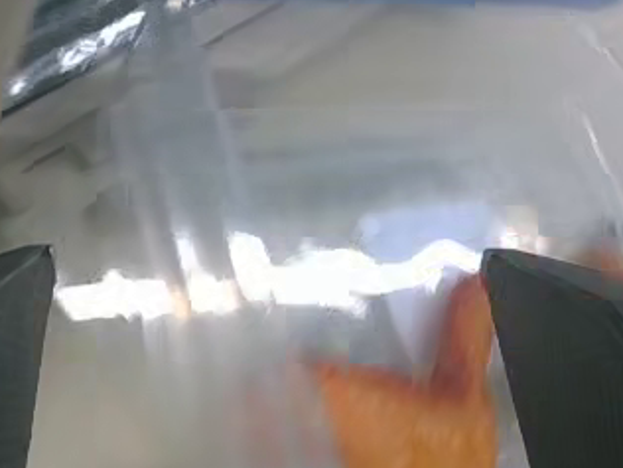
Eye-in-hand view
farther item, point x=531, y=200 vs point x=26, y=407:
point x=531, y=200
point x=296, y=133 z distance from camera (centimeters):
24
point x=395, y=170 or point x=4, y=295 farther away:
point x=395, y=170
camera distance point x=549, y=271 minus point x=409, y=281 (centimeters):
-15
